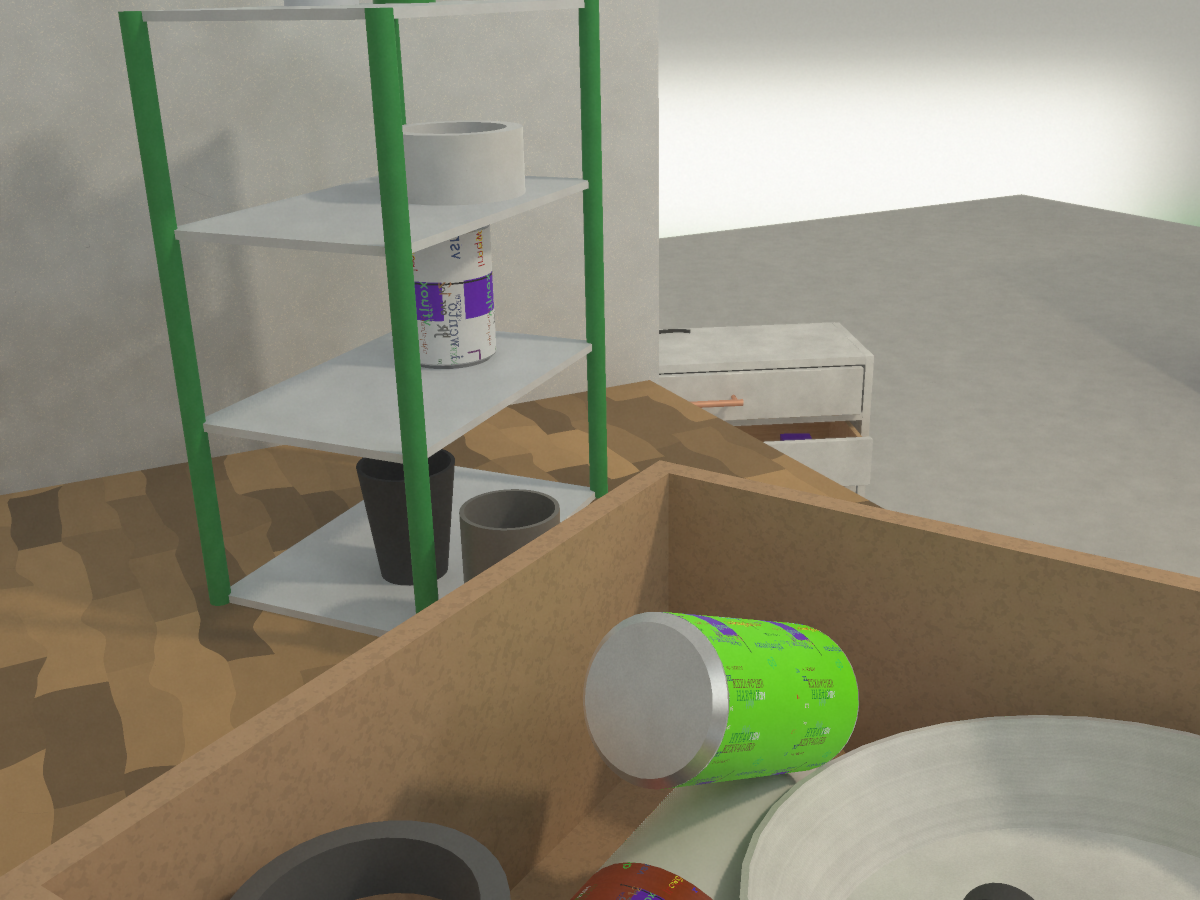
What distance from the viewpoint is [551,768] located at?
23.44 inches

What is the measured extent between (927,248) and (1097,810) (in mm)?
4896

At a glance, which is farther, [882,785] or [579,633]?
[579,633]

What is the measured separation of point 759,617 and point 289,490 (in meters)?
0.563

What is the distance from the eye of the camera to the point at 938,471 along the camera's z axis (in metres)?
2.820

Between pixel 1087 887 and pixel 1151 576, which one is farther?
pixel 1151 576

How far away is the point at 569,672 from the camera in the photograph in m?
0.593

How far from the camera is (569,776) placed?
613 millimetres

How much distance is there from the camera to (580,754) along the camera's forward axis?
618 mm

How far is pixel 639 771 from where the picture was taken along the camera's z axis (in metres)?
0.445

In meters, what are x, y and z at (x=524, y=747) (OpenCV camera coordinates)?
(-0.036, 0.142, 0.570)

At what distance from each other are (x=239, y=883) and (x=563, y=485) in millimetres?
645

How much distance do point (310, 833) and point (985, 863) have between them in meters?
0.284

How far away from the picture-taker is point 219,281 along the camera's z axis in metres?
1.097

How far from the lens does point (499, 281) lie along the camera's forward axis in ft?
4.014

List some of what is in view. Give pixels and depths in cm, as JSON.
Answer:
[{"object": "can", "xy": [716, 699], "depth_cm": 43.2}]

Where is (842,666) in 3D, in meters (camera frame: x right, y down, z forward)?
(0.106, 0.094, 0.519)

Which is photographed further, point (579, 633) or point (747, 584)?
point (747, 584)
